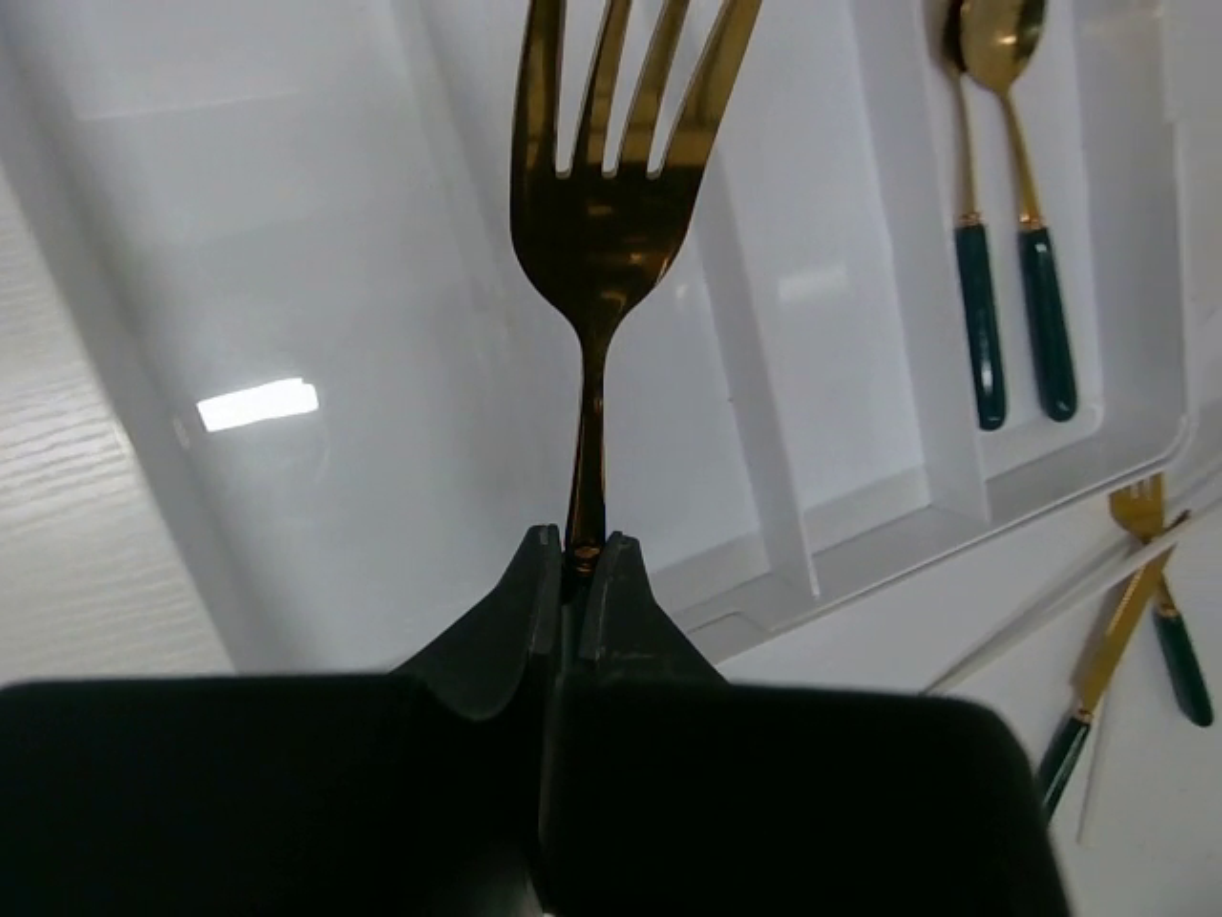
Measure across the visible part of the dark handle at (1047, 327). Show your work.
Physical size ≈ 8.2 cm
Opposite edges: (1033, 230), (1062, 421)
Apparent size = √((1062 − 1033)² + (421 − 230)²) = 193 px
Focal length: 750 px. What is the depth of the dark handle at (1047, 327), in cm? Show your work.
Distance = focal length × physical size ÷ apparent size = 750 × 8.2 ÷ 193 = 31.9 cm
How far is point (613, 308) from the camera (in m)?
0.128
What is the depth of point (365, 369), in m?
0.243
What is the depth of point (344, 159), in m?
0.228
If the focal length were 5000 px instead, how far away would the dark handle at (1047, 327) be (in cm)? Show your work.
Distance = focal length × physical size ÷ apparent size = 5000 × 8.2 ÷ 193 = 212.4 cm
